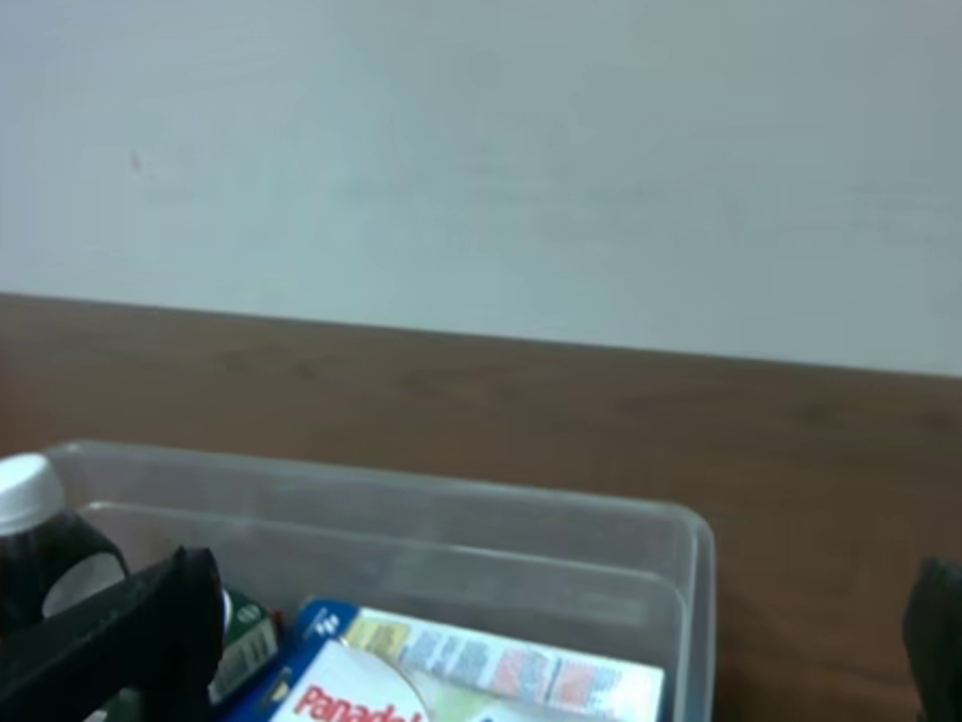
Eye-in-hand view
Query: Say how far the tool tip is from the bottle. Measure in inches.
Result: Around 11.1 inches.
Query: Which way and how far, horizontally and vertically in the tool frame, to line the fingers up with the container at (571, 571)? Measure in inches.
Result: Right by 0.1 inches; down by 5.2 inches.
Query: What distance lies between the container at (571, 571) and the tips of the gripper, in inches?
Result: Around 8.0 inches.
